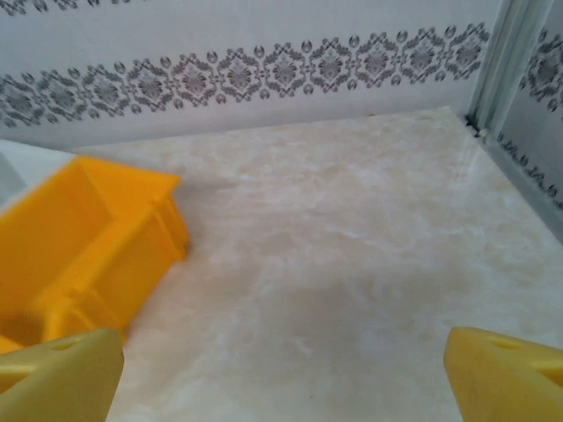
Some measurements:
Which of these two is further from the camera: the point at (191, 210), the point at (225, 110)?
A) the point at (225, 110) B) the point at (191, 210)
A
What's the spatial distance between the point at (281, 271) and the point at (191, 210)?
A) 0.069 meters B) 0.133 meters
B
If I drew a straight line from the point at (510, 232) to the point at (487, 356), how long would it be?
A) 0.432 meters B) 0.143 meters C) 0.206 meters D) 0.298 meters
D
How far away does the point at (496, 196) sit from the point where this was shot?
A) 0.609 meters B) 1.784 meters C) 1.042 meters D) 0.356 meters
D
